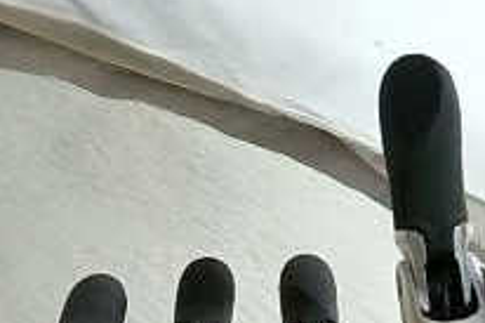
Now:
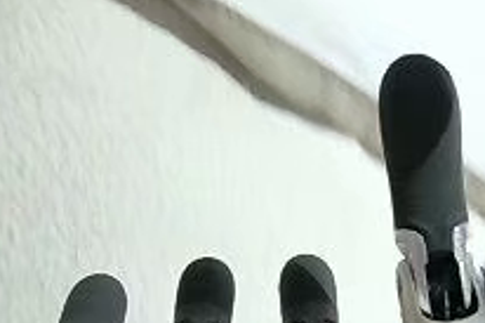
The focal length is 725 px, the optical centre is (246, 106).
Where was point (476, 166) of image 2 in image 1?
out of view
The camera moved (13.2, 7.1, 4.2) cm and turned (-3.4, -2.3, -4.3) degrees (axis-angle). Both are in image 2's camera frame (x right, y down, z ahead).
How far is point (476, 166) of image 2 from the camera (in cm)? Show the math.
Match in image 1: out of view, so can't triangulate
Depth by eye ≈ 45.1 cm
